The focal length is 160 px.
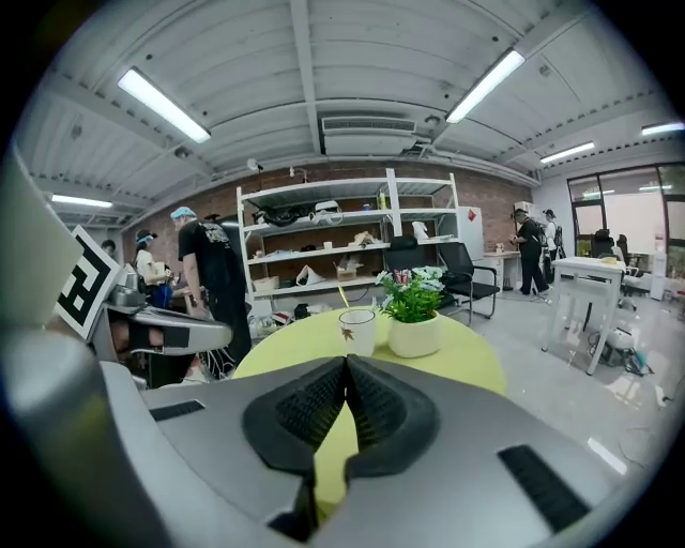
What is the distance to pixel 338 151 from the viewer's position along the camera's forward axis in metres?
2.366

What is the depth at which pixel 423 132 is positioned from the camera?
2.229 m

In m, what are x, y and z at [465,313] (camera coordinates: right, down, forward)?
(1.837, 0.580, 2.136)

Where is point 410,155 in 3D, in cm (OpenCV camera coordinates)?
(122.4, -224.8, 253.4)

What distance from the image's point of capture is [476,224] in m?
2.256

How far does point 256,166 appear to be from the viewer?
1.896 metres

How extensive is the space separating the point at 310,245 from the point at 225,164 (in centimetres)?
266.1

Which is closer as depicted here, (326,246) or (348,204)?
(326,246)

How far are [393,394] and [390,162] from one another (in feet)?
11.479

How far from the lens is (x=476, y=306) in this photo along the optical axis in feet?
7.342

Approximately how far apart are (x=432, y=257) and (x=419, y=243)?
95.8 cm

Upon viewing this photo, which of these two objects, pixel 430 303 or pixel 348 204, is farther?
pixel 348 204

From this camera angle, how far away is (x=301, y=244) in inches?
105.76

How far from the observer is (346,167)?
2613 millimetres

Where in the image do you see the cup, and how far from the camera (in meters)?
(355, 331), 0.342 meters

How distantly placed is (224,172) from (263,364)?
361.4 cm

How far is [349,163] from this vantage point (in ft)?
8.547

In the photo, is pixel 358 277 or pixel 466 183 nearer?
pixel 358 277
